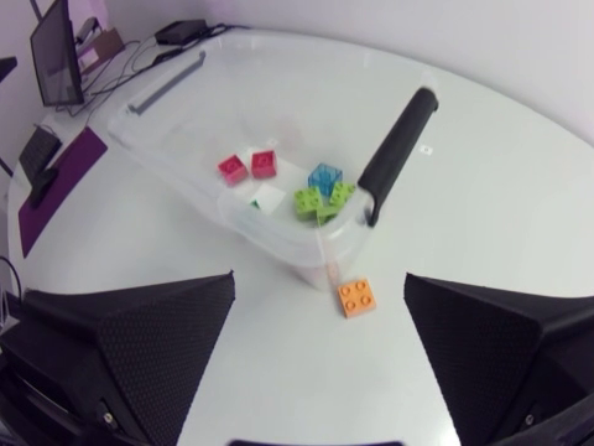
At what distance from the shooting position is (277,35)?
68.0 centimetres

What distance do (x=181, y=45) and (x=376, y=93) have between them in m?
0.895

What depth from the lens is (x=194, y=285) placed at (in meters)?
0.080

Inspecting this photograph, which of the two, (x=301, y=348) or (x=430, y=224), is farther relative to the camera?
(x=430, y=224)

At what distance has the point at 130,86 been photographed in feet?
2.321

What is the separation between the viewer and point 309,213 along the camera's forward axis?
0.331 meters

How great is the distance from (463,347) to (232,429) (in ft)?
0.914

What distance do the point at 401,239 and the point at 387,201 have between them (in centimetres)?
5.6

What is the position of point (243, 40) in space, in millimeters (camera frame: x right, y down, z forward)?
(-69, -216, 281)

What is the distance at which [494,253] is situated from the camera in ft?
0.908

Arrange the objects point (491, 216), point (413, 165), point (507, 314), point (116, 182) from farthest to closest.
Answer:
point (116, 182) → point (413, 165) → point (491, 216) → point (507, 314)

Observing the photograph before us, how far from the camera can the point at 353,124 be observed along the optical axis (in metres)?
0.287

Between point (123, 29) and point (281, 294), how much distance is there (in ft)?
7.052

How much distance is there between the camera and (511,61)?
36.0cm

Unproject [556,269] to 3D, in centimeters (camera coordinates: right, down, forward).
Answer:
(32.8, 6.6, 24.3)

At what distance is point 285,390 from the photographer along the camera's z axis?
25.0cm

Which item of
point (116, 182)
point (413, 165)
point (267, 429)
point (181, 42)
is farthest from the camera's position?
point (181, 42)

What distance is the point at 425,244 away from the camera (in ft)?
0.993

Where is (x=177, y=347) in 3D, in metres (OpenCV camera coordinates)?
(-0.033, 0.034, 0.066)

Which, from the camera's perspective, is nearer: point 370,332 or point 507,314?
point 507,314

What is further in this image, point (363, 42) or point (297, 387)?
point (363, 42)

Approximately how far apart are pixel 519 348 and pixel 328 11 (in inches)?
29.75

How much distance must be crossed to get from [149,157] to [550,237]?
0.466 metres
